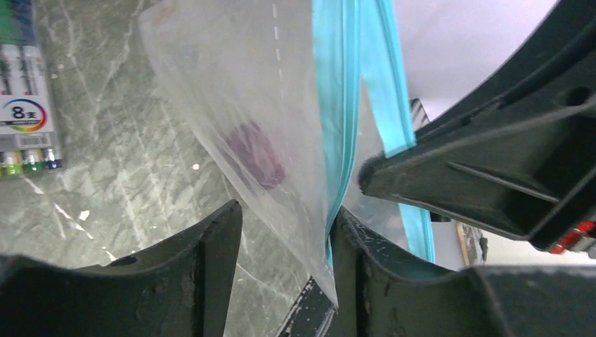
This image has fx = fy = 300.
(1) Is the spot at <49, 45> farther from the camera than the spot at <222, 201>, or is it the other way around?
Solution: spot at <222, 201>
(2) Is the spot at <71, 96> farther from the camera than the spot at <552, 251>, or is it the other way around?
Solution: spot at <71, 96>
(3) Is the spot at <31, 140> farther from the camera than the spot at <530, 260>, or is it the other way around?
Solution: spot at <530, 260>
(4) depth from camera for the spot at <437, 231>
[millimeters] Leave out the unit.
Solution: 723
